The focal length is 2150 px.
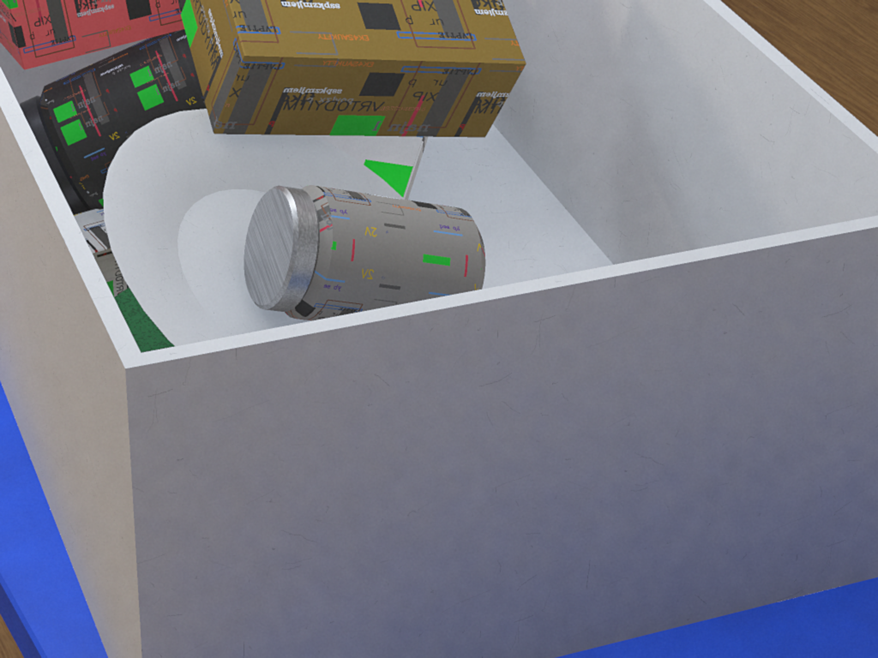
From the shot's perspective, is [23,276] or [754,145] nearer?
[23,276]

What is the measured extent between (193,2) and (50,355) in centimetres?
26.0

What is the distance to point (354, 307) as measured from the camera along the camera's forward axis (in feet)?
3.667

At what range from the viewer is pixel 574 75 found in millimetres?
1370

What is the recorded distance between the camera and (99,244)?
4.244 feet

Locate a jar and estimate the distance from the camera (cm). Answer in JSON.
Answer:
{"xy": [356, 252], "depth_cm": 110.4}

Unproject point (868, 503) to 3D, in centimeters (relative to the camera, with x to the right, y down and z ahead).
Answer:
(21.8, 8.8, 108.9)

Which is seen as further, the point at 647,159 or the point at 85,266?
the point at 647,159

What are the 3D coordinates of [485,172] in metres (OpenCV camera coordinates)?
(0.032, -0.106, 1.460)

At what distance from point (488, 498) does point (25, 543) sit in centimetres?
27.6

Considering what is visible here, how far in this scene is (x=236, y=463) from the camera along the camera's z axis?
0.922 meters

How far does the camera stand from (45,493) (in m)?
1.152

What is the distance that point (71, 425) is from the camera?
1.029m

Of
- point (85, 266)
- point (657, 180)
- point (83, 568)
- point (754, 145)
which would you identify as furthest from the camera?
point (657, 180)

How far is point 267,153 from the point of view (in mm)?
1212

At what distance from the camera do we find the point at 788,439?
1042mm

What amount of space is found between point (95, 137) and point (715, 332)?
471mm

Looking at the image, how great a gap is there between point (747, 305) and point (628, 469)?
9.7 centimetres
